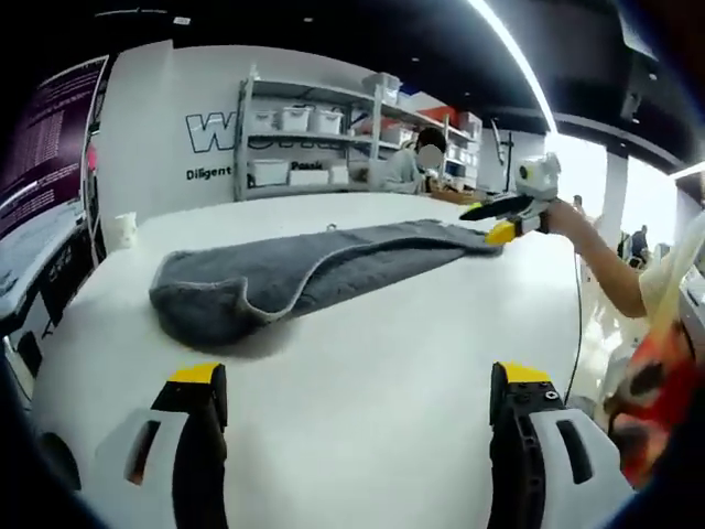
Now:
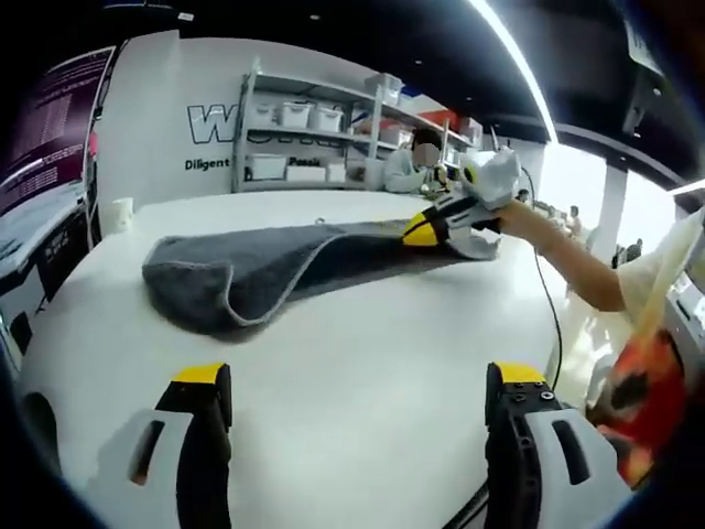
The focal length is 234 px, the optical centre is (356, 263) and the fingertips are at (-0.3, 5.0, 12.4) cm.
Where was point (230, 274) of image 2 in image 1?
[244, 289]
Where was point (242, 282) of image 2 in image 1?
[259, 300]
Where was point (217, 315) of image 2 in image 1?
[230, 334]
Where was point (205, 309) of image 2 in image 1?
[218, 328]
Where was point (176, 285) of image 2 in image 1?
[187, 306]
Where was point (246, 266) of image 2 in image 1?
[258, 281]
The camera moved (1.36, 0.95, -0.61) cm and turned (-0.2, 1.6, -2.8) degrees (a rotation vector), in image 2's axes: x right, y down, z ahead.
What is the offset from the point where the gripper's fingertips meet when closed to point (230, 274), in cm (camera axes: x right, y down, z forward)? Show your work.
Match in image 1: (244, 289)
Lens distortion: small
Without the rotation = (244, 289) rotated by (0.2, -1.6, 2.8) degrees = (235, 283)
Parallax in y = 283 - 274 = 9 px, too small to triangulate
Estimated depth: about 20.5 cm
Right of the camera: about -12.3 cm
Down from the camera: about 1.1 cm
Offset = (right, down, depth) - fingertips = (-12.3, 1.1, 20.5) - (-0.3, 5.0, 12.4) = (-12.0, -3.9, 8.1) cm
Between the fingers? no
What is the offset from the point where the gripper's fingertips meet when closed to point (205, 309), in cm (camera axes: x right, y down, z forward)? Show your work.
Match in image 1: (218, 328)
Lens distortion: too large to triangulate
Estimated depth: about 18.9 cm
Right of the camera: about -14.6 cm
Down from the camera: about 4.4 cm
Offset = (right, down, depth) - fingertips = (-14.6, 4.4, 18.9) - (-0.3, 5.0, 12.4) = (-14.3, -0.6, 6.5) cm
Between the fingers? no
